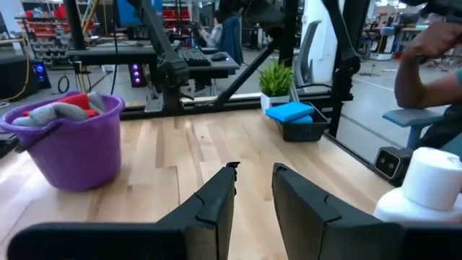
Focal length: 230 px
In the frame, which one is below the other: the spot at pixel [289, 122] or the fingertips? the fingertips
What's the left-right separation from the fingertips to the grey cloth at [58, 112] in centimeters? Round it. left by 24 cm
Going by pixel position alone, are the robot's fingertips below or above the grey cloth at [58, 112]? below
